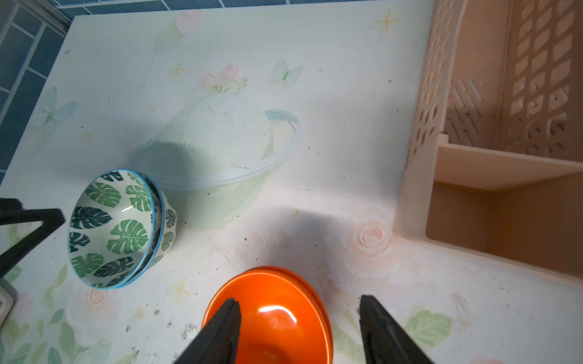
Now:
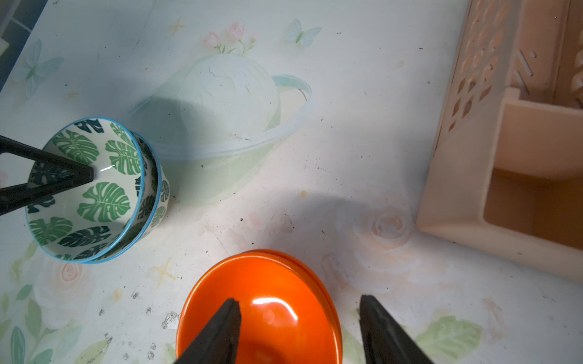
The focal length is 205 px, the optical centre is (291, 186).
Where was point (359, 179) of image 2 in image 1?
[344, 198]
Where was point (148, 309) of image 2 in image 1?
[169, 323]
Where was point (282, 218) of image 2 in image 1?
[281, 235]
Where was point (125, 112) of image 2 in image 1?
[137, 149]
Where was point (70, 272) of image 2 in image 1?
[97, 295]
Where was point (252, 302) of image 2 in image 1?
[259, 310]
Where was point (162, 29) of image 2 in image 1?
[165, 73]
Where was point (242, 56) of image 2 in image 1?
[237, 94]
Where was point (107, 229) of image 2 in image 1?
[130, 259]
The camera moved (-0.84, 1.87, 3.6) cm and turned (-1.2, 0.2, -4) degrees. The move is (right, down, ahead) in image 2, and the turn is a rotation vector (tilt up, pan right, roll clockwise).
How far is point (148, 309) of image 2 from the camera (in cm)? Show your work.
Match in image 1: (169, 323)
Lens distortion: small, but non-square pixels can throw off triangulation
Depth by eye ≈ 22.6 cm
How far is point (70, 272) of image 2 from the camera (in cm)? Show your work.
Match in image 1: (97, 295)
Lens distortion: small, but non-square pixels can throw off triangulation
Depth by eye ≈ 25.7 cm
